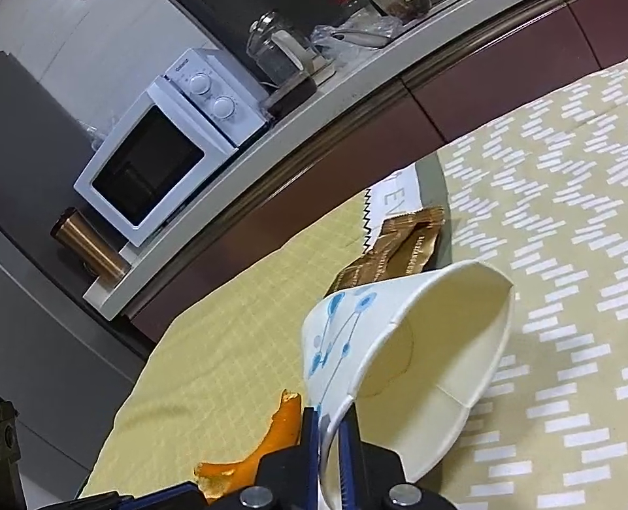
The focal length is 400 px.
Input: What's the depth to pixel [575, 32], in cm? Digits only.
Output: 50
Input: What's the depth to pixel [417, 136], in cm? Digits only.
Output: 62
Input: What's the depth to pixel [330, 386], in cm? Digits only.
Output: 12
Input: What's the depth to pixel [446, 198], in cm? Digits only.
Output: 27
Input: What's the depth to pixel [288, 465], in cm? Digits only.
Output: 9
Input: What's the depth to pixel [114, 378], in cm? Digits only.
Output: 77
